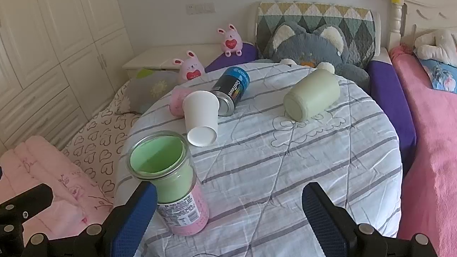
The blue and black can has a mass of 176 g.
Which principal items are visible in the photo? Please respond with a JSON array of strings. ["striped cloth", "blue and black can", "white cup", "pale green container", "clear container with green and pink contents", "pink rabbit figures", "grey plush toy", "pink bedding", "pale cabinets", "gripper fingers"]
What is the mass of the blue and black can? 176 g
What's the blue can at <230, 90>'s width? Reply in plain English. That'd be about 5.9 cm.
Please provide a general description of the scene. The photo shows a bedroom-like space in which a round surface covered with a striped, pale cloth holds several cups and containers. Plush toys and pink rabbit figures are visible behind it, with pink bedding to either side and pale cabinets on the left. Dark gripper parts are visible along the lower edge of the view.
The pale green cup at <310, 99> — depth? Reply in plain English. Roughly 37.0 cm from the viewpoint.
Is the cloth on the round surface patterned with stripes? Yes, the cloth on the round surface has stripes.
